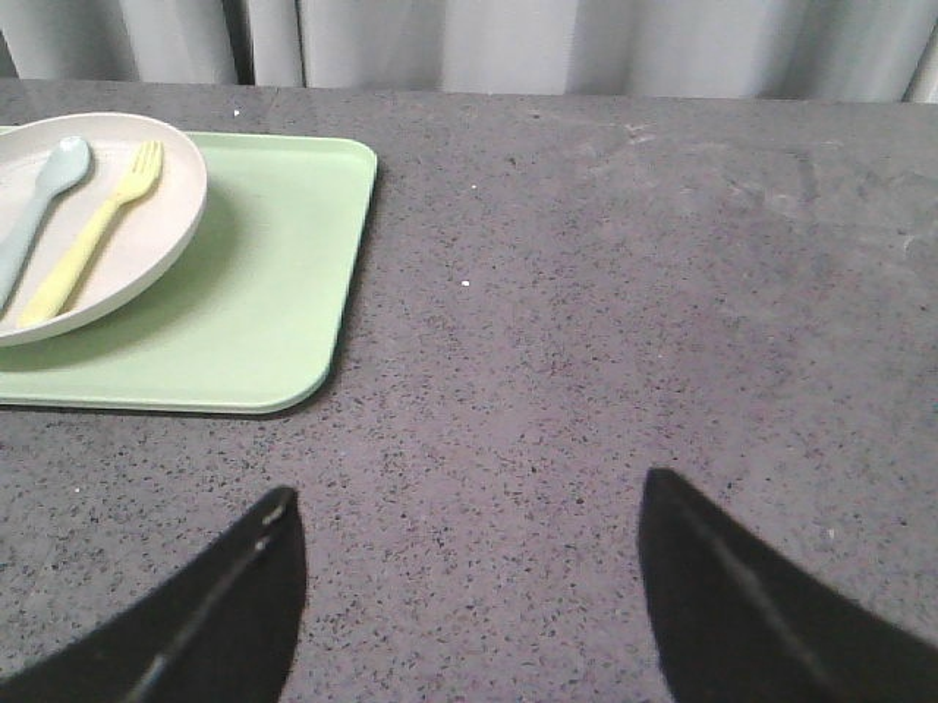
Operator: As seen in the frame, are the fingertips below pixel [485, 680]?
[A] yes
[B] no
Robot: [B]
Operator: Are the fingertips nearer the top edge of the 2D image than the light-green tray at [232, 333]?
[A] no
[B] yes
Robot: [A]
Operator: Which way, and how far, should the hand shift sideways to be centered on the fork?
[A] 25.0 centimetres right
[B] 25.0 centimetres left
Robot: [B]
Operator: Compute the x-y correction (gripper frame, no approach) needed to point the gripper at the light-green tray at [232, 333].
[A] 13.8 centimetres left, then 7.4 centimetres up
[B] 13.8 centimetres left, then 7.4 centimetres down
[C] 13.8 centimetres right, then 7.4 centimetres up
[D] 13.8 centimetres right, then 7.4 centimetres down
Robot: [B]
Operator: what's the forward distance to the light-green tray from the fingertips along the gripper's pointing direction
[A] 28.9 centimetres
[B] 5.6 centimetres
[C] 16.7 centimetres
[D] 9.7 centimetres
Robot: [A]
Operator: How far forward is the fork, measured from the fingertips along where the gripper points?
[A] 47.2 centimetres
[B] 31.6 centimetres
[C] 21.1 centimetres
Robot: [B]
